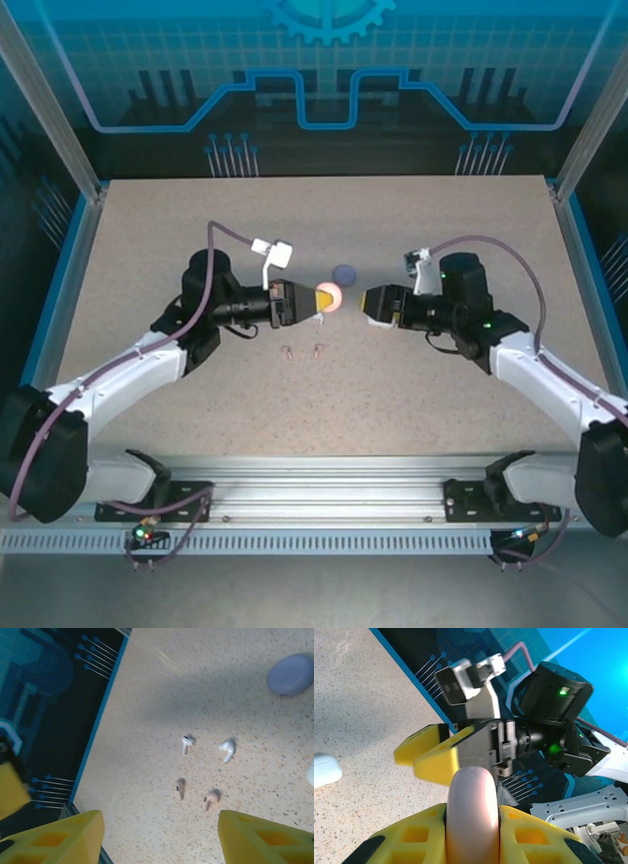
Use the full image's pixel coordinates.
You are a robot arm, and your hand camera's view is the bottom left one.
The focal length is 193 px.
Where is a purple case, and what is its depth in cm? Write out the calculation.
Position in the image: (292, 675)
Edges: (290, 655), (290, 695)
Span in pixels = 695 - 655 = 40 px
Physical span ≈ 5.0 cm
Depth = focal length × physical span / span in pixels = 193 × 5.0 / 40 = 24.1 cm
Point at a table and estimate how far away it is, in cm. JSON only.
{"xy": [196, 687], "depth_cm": 36.7}
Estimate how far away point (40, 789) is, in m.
0.684
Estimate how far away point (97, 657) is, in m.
0.728
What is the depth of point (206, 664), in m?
0.365
